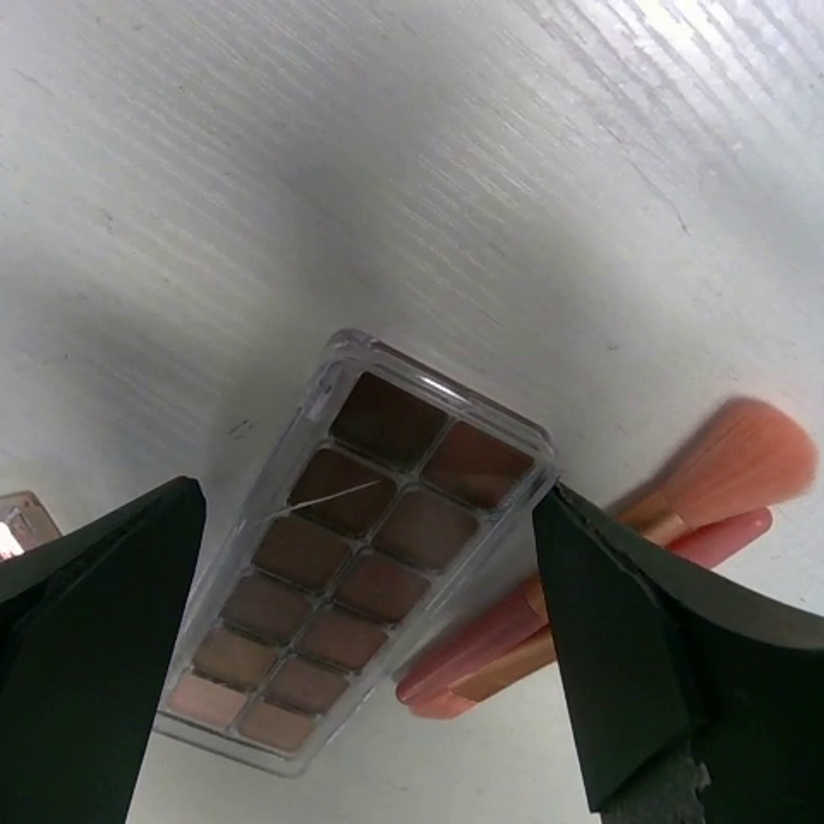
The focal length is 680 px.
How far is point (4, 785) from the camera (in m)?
0.08
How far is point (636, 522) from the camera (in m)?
0.14
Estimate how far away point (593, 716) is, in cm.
10.7
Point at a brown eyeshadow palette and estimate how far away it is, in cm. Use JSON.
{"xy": [400, 472], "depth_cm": 14.2}
